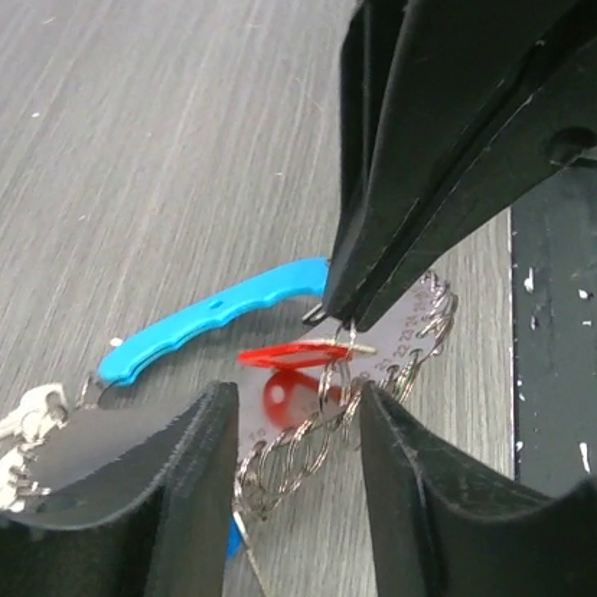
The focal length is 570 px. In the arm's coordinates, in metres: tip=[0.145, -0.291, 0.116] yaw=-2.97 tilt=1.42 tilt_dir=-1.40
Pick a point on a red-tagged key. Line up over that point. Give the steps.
Red-tagged key: pixel (317, 352)
Where the gripper would land: (299, 442)
Gap right in the image ≈ 0.005 m
Gap up in the image ≈ 0.019 m
Image right, in the arm's axes = (cos(yaw), sin(yaw)) = (cos(-2.97), sin(-2.97)) = (-0.985, -0.171)
Image up, in the arm's axes = (-sin(yaw), cos(yaw)) = (0.171, -0.985)
Move = gap right · image right + gap up · image up = 0.005 · (-0.985, -0.171) + 0.019 · (0.171, -0.985) = (-0.002, -0.020) m
Target = tip + move = (0.145, -0.291) + (-0.002, -0.020) = (0.143, -0.311) m
Distance to move = √((-0.002)² + (-0.020)²) = 0.02010 m
Already lined up (within 0.02 m)? 0.02010 ≥ 0.02, so no
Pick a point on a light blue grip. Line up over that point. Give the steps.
Light blue grip: pixel (302, 277)
Where the gripper would land: (299, 442)
Gap right in the image ≈ 0.001 m
Gap up in the image ≈ 0.094 m
Image right, in the arm's axes = (cos(yaw), sin(yaw)) = (cos(-2.97), sin(-2.97)) = (-0.985, -0.171)
Image up, in the arm's axes = (-sin(yaw), cos(yaw)) = (0.171, -0.985)
Move = gap right · image right + gap up · image up = 0.001 · (-0.985, -0.171) + 0.094 · (0.171, -0.985) = (0.015, -0.093) m
Target = tip + move = (0.145, -0.291) + (0.015, -0.093) = (0.160, -0.384) m
Distance to move = √(0.015² + (-0.093)²) = 0.094 m
Already lined up (within 0.02 m)? 0.094 ≥ 0.02, so no
